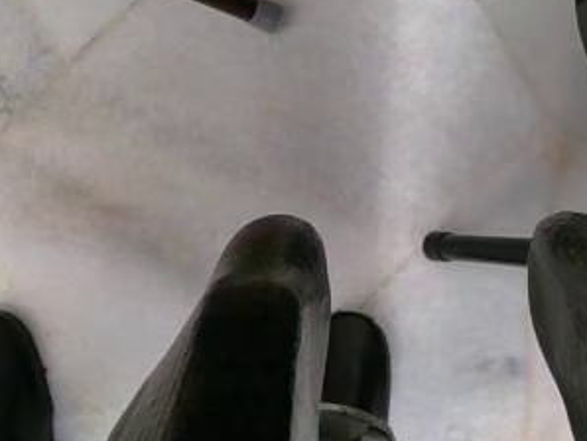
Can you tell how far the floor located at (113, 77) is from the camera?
68.5 centimeters
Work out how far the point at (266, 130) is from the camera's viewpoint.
66.9 centimeters
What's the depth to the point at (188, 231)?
67.2 centimeters
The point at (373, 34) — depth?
66.4 centimeters
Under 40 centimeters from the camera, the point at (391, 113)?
no
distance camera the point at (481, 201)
64.9 centimeters
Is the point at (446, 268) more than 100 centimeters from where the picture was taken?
no
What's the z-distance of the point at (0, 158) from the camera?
69.3 centimeters
